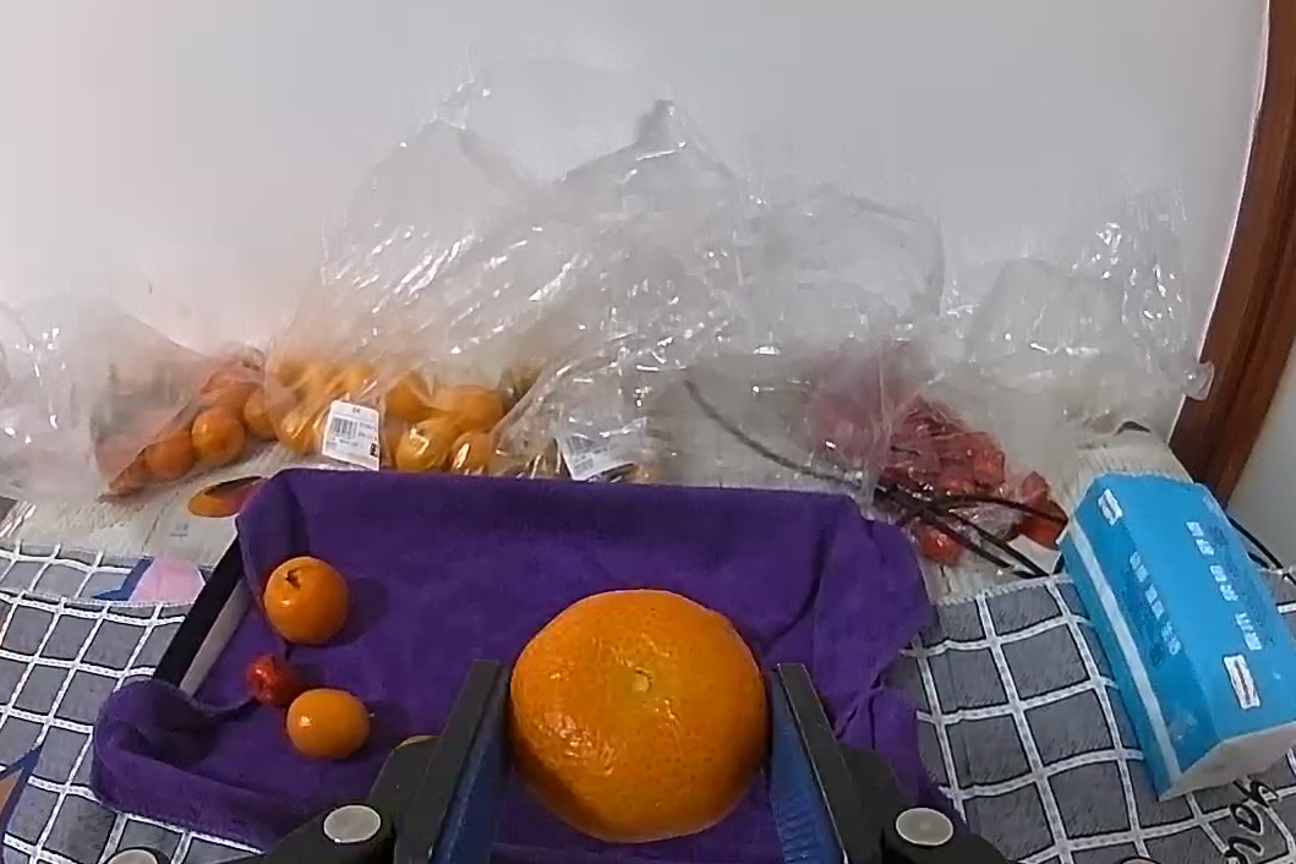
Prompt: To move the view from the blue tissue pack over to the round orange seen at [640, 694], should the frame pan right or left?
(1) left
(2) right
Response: (1) left

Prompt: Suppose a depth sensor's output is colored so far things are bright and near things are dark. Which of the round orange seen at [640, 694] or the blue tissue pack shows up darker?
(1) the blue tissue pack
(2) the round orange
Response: (2) the round orange

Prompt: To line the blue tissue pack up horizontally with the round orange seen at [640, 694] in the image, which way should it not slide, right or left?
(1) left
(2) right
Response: (2) right

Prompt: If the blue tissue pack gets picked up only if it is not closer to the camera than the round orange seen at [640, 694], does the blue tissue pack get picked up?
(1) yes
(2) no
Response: (1) yes

